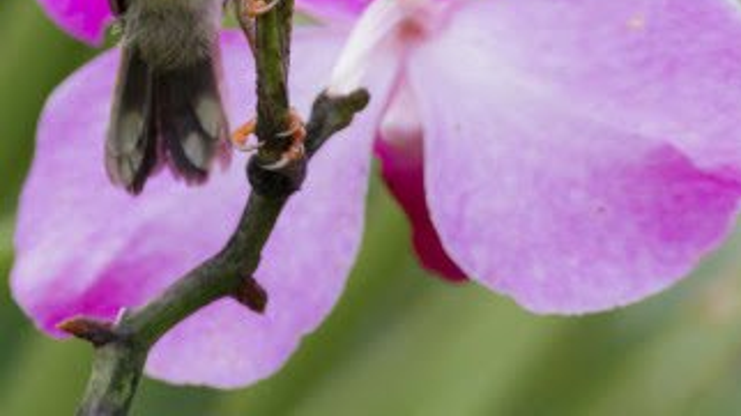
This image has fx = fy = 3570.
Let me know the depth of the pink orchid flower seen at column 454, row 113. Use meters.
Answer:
Roughly 0.481 m.
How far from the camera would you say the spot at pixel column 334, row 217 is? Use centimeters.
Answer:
Somewhere near 48.2 cm.
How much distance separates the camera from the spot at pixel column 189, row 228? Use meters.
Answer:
Around 0.484 m.
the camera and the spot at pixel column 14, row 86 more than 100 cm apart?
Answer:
no
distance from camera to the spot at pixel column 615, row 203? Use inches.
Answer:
I'd estimate 18.2 in.
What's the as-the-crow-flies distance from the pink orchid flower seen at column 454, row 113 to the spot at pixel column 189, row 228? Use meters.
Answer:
They're about 0.039 m apart.
